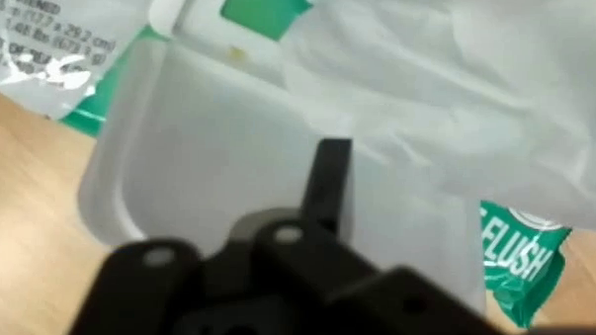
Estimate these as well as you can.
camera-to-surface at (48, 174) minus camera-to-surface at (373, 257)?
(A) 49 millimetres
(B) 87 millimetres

(B) 87 millimetres

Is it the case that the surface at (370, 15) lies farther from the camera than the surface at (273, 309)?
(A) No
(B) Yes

(B) Yes

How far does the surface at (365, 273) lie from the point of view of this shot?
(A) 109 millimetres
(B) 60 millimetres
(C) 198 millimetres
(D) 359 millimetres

(A) 109 millimetres

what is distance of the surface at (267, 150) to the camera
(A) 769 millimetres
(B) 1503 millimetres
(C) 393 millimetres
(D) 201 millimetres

(D) 201 millimetres

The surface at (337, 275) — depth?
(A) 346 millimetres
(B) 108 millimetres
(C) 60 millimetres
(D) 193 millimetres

(B) 108 millimetres

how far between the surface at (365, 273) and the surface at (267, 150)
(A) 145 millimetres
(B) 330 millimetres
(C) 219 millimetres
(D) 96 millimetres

(D) 96 millimetres

